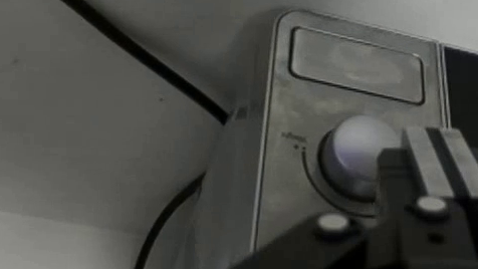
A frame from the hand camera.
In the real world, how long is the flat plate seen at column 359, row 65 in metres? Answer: 0.060 m
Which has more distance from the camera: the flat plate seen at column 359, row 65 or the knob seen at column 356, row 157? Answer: the flat plate
